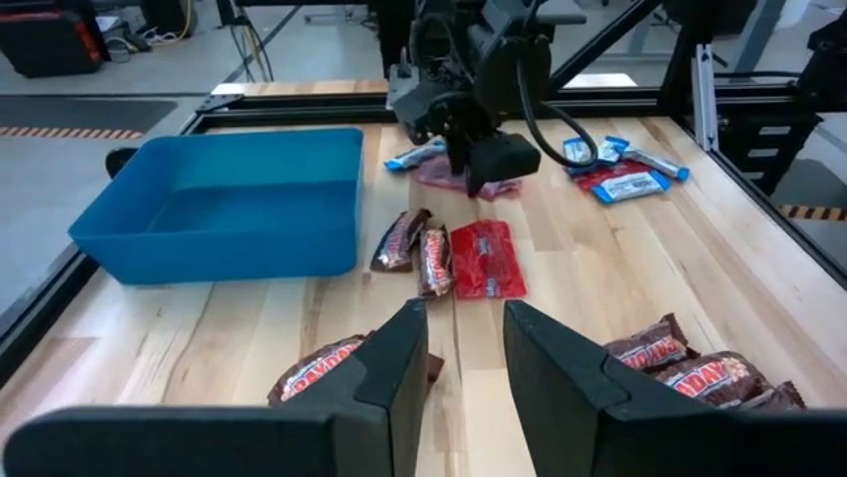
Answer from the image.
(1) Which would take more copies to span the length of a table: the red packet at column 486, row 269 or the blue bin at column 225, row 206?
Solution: The red packet.
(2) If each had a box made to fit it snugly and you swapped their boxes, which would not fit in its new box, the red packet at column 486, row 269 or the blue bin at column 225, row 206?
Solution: The blue bin.
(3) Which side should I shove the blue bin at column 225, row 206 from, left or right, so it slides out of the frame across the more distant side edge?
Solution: Left.
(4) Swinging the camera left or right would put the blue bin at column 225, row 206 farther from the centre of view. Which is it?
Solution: Right.
